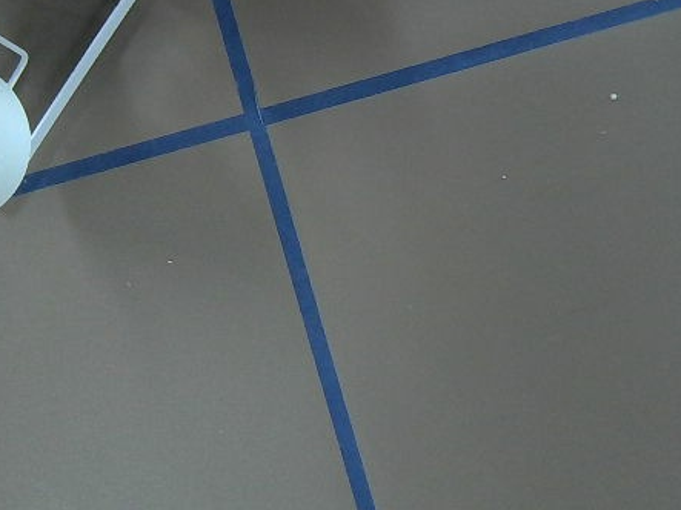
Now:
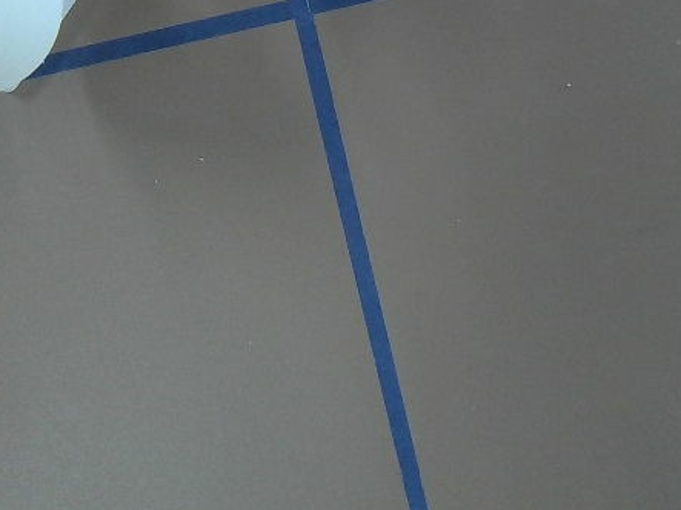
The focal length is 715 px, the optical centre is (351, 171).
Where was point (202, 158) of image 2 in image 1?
[170, 261]
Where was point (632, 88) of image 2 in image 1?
[563, 176]
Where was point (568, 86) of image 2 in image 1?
[503, 178]
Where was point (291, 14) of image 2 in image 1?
[246, 126]
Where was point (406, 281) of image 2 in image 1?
[364, 367]
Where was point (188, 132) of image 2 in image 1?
[156, 238]
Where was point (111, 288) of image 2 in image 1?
[91, 385]
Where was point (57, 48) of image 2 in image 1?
[35, 168]
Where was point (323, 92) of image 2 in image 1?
[278, 195]
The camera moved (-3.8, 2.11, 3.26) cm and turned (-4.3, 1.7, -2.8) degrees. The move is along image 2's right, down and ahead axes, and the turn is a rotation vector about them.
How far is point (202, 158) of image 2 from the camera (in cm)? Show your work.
Match in image 1: (170, 261)
Lens distortion: small
With the camera's turn undone = (170, 261) rotated by (4.3, -1.7, 2.8) degrees = (146, 198)
Disparity in x = 146 - 202 = -56 px
Pixels from centre = 146 - 351 = -205 px
Depth = (focal length * move right - pixels from centre * move ahead) / disparity = (715 * (-3.8) - (-205) * 3.26) / (-56) = (-2717 - (-668.3)) / (-56) = -2048.7 / (-56) = 36.6 cm
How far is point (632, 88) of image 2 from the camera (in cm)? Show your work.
Match in image 1: (563, 176)
Lens distortion: small
With the camera's turn undone = (563, 176) rotated by (4.3, -1.7, 2.8) degrees = (541, 132)
Disparity in x = 541 - 632 = -91 px
Pixels from centre = 541 - 351 = 190 px
Depth = (focal length * move right - pixels from centre * move ahead) / disparity = (715 * (-3.8) - 190 * 3.26) / (-91) = (-2717 - 619.4) / (-91) = -3336.4 / (-91) = 36.7 cm
